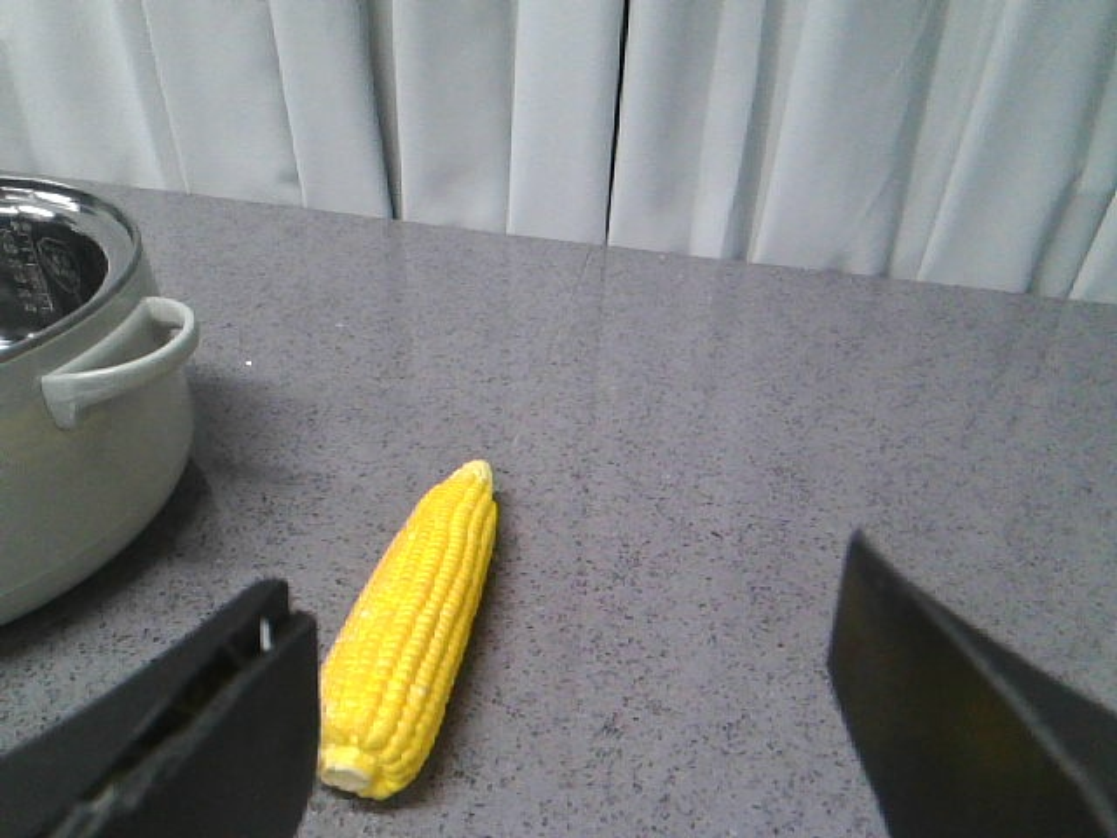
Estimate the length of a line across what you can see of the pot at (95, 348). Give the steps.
Real span ~ 18.3 cm
Edge pixels: (98, 199), (98, 566)
Span in pixels = 566 - 199 = 367 px
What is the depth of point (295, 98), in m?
0.748
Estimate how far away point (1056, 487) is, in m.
0.505
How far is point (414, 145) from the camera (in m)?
0.755
